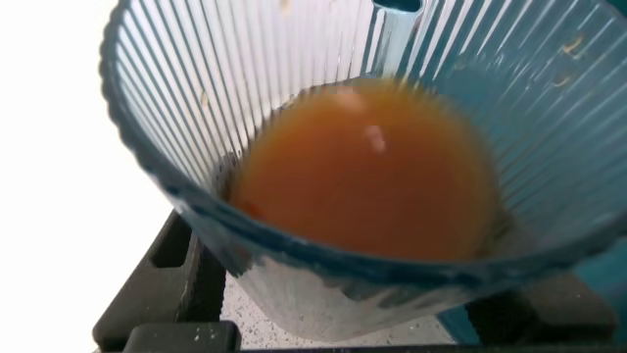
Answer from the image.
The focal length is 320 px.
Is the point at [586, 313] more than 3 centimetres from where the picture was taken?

Yes

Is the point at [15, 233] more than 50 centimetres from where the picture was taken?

No

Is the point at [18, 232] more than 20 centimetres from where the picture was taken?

Yes

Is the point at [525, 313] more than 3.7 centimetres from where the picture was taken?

Yes

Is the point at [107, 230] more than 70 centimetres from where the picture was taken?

No

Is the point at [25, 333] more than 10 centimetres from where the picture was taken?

Yes

